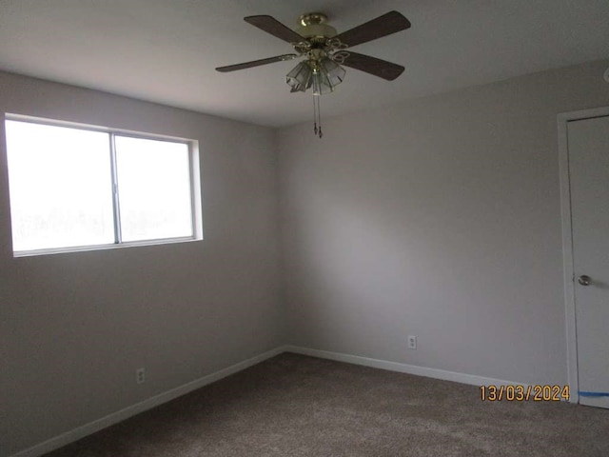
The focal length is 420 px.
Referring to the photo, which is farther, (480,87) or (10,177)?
(480,87)

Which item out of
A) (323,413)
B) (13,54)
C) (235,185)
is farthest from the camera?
(235,185)

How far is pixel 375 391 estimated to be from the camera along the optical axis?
3541 mm

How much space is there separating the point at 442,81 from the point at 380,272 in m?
1.79

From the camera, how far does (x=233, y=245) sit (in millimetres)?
4234

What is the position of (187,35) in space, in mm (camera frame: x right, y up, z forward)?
(-622, 1028, 2252)

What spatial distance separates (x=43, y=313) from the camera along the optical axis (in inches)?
110

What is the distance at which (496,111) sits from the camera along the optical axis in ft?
11.1

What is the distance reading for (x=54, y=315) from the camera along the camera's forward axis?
9.34 ft

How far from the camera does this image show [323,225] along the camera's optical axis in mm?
4438

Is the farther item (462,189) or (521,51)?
(462,189)

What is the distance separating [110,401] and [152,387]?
36 cm

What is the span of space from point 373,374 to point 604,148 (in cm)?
262

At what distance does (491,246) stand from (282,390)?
7.04 feet

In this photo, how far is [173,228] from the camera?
382cm

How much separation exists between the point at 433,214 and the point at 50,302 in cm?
304

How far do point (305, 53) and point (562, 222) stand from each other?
2.35 m

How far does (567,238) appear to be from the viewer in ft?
10.3

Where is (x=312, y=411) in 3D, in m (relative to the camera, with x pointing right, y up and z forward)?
(0.06, -1.40, 3.22)

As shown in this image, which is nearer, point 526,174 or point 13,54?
point 13,54

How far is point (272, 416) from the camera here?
317cm

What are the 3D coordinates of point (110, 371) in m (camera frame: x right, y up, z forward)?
(-1.44, -1.07, 3.15)

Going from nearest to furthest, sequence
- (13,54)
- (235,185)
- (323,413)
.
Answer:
1. (13,54)
2. (323,413)
3. (235,185)
